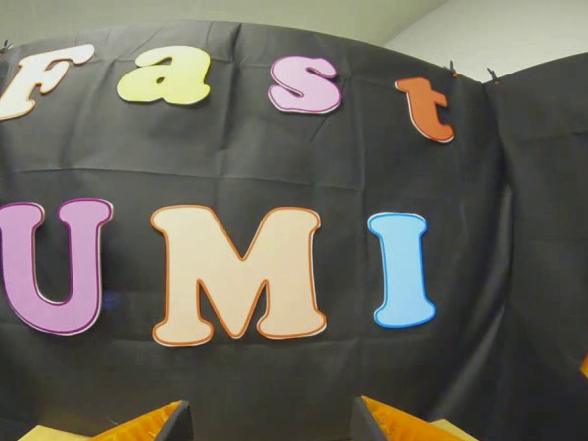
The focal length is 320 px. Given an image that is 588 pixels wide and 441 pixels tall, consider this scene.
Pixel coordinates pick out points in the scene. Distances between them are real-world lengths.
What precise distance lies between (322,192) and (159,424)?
1.893ft

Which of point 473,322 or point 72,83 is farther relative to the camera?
point 473,322

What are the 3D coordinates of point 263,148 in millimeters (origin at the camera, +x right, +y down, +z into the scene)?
(-58, -164, 618)

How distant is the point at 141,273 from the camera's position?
0.506 m

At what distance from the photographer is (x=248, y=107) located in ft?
2.073

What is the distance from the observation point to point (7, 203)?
1.473ft

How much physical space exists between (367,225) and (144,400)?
0.612 metres

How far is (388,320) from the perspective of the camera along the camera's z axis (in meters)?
0.643

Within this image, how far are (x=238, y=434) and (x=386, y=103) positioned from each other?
941mm

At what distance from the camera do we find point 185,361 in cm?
50.2

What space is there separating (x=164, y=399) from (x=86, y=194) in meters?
0.473

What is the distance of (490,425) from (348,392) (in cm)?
53.5

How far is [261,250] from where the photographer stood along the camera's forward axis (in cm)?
57.4

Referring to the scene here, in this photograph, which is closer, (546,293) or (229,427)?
(229,427)

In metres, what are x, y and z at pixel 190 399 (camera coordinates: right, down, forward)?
(-0.198, 0.384, 0.492)

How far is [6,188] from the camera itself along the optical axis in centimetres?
45.2

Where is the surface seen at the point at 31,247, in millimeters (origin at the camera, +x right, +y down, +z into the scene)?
(-498, 36, 453)

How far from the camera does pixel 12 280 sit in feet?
1.409

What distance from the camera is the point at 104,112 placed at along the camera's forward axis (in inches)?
21.41

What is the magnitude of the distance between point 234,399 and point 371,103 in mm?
814

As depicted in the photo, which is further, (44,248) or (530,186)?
(530,186)
